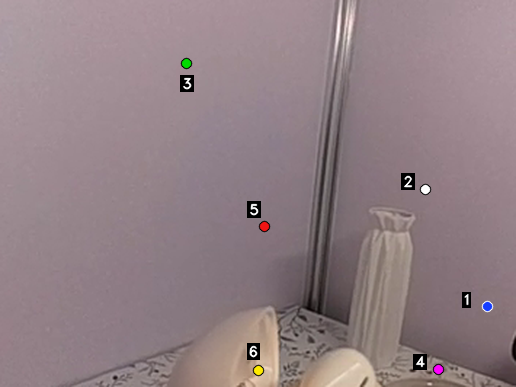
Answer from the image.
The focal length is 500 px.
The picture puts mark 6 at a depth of 8.2 cm.
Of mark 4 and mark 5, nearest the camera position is mark 4.
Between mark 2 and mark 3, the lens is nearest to mark 3.
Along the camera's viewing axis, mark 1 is 73.6 cm out.
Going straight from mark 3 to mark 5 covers 32.0 cm.
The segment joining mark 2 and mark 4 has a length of 30.1 cm.
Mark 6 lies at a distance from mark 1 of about 76.9 cm.
